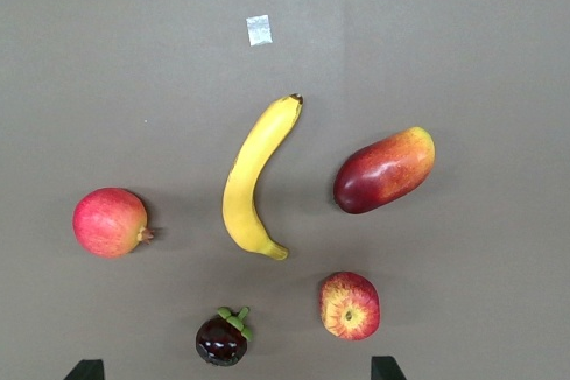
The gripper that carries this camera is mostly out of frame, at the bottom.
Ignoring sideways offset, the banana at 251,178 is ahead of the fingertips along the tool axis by 0.337 meters.
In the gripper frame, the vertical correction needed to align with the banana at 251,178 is 0.053 meters up.
